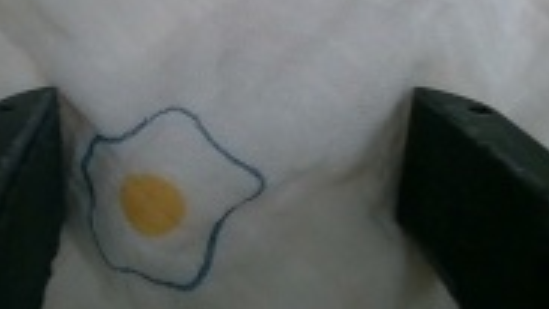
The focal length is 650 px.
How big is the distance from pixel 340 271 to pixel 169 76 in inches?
1.62

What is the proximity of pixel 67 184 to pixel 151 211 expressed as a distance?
1.6cm

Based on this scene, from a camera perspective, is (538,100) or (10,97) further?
(538,100)

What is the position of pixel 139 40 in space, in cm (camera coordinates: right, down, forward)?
(-2.2, -1.8, 10.2)

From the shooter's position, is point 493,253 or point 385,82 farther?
point 385,82

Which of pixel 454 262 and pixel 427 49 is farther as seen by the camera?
pixel 427 49

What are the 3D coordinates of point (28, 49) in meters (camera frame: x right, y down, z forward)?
(-0.040, -0.017, 0.100)

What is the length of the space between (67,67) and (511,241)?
0.067 meters

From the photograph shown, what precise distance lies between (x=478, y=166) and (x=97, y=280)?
5.4cm

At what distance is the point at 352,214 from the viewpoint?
9.9 centimetres

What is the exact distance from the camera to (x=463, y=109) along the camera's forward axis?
3.54 inches

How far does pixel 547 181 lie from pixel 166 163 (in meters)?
0.054

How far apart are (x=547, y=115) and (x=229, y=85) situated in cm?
5.0

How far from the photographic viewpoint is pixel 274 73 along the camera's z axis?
0.348 ft

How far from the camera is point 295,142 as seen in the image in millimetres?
106

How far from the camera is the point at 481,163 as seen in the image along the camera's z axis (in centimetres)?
8.1

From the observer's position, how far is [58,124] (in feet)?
0.292

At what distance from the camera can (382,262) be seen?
0.341 feet

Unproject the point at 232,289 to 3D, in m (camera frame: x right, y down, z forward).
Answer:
(-0.007, 0.020, 0.099)

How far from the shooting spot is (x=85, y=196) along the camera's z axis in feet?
0.305

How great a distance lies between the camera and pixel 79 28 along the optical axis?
0.101 meters
